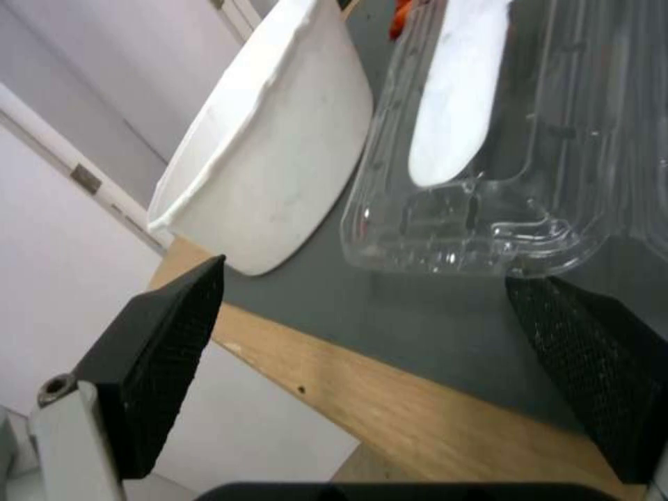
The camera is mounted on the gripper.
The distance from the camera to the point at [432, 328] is 15.6 cm.
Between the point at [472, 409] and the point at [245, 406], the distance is 83.3 cm.
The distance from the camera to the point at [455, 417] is 13.2 cm.
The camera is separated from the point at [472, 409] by 12.8 cm.
